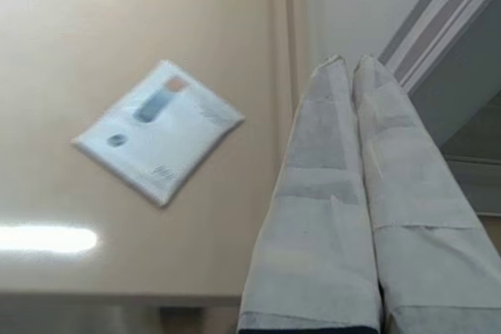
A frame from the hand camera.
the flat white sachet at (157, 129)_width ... 5 in
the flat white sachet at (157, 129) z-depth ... 21 in
